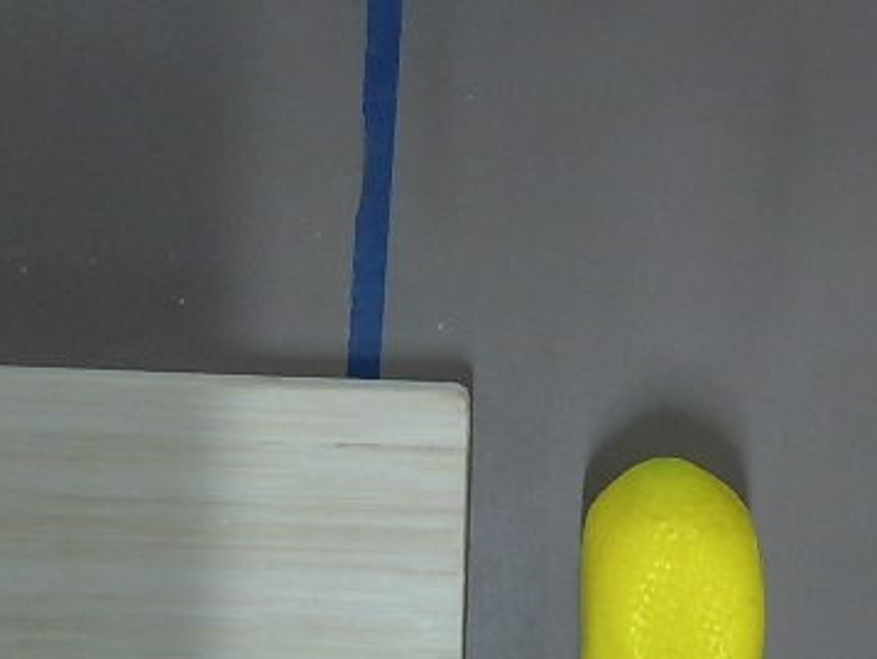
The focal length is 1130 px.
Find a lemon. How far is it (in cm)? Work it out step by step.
Location: (669, 547)
Edge pixels: (581, 606), (763, 606)
Span in the image = 763 − 581 = 182 px
True span ≈ 5.0 cm
Depth = focal length × true span / span in the image = 1130 × 5.0 / 182 = 31.0 cm
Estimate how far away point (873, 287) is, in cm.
34.2
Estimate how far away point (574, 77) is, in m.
0.332
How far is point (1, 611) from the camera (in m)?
0.337
